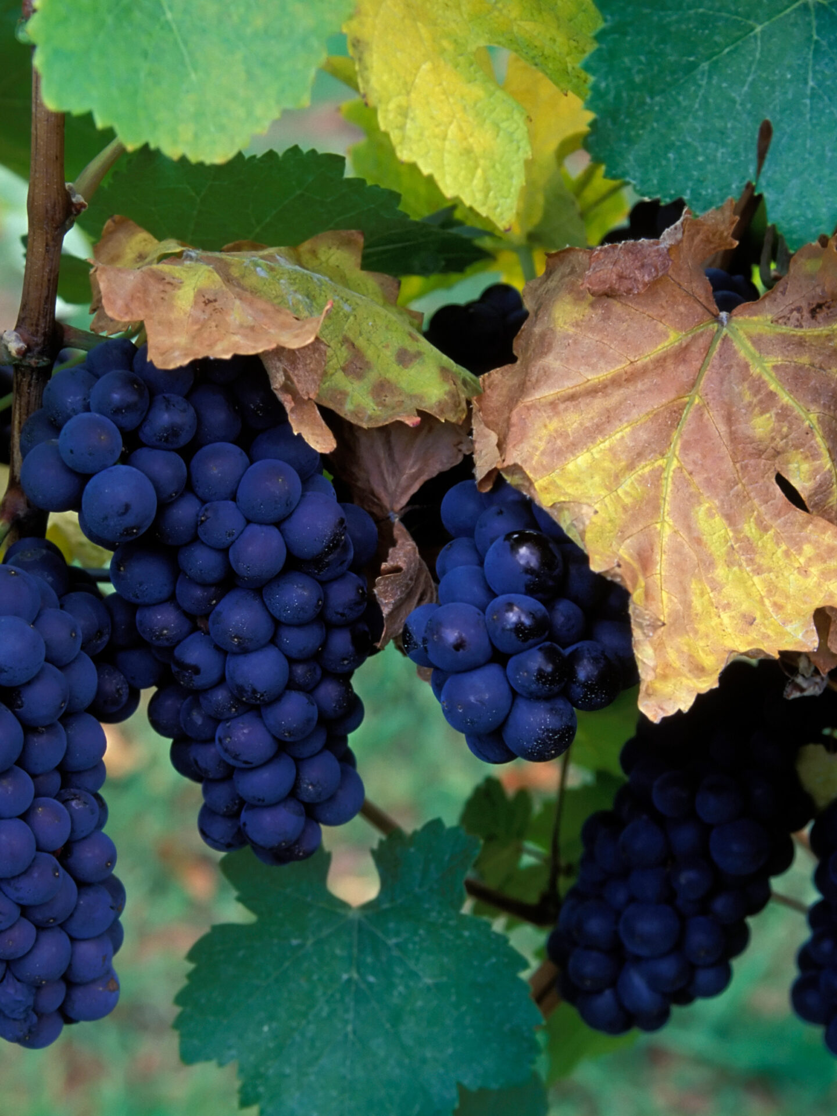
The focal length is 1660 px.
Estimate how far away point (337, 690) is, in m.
0.316
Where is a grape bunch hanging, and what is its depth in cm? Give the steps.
Pixel: (222, 582)
Edges: (120, 340), (321, 836)
Size in the image = √((321 - 120)² + (836 - 340)²) = 535 px
Physical size ≈ 9.8 cm
Depth = focal length · physical size / size in the image = 1660 · 9.8 / 535 = 30.4 cm
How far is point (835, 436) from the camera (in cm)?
30.7
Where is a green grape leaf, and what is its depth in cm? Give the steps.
Pixel: (274, 208)
Edges: (106, 184), (485, 254)
Size in the image = √((485 - 106)² + (254 - 184)²) = 385 px
Physical size ≈ 8.0 cm
Depth = focal length · physical size / size in the image = 1660 · 8.0 / 385 = 34.5 cm
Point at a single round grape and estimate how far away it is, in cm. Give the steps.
Pixel: (523, 565)
Edges: (486, 557), (562, 573)
Size in the image = √((562 - 486)² + (573 - 557)²) = 78 px
Physical size ≈ 1.4 cm
Depth = focal length · physical size / size in the image = 1660 · 1.4 / 78 = 29.8 cm
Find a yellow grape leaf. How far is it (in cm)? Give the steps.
Pixel: (285, 325)
Edges: (97, 254), (472, 392)
Size in the image = √((472 - 97)² + (392 - 254)²) = 400 px
Physical size ≈ 7.5 cm
Depth = focal length · physical size / size in the image = 1660 · 7.5 / 400 = 31.1 cm
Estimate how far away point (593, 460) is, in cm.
30.2
